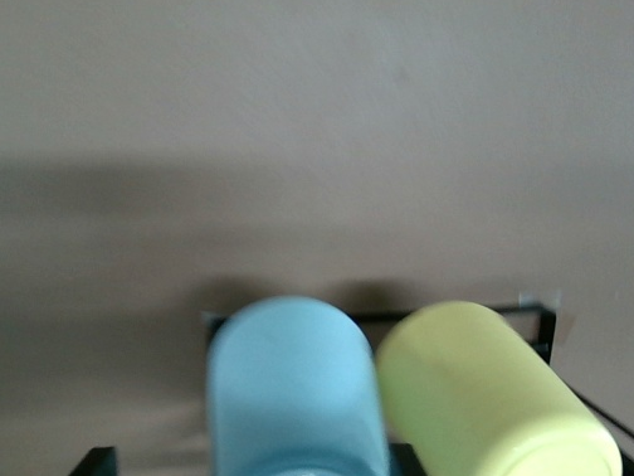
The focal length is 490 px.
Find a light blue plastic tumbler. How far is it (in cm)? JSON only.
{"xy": [296, 437], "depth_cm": 16.0}
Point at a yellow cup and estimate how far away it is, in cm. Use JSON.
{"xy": [497, 427], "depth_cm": 16.9}
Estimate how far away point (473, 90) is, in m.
0.286
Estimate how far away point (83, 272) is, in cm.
28.4
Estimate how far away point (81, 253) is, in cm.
28.1
